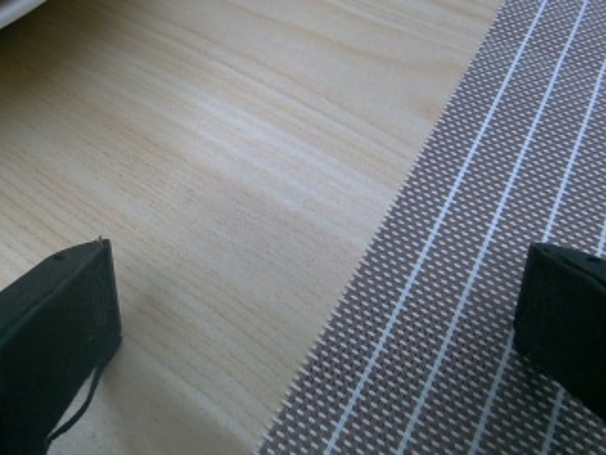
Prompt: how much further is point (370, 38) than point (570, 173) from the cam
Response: 23 mm

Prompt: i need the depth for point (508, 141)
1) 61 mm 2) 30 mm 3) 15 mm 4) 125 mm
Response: 4

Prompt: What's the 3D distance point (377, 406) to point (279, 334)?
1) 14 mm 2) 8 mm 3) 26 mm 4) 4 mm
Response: 3

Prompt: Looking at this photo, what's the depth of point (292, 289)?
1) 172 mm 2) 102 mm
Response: 2

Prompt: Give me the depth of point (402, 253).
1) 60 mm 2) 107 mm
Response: 2

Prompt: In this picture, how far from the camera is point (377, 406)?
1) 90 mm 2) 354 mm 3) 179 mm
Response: 1

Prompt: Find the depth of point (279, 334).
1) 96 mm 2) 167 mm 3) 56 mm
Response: 1

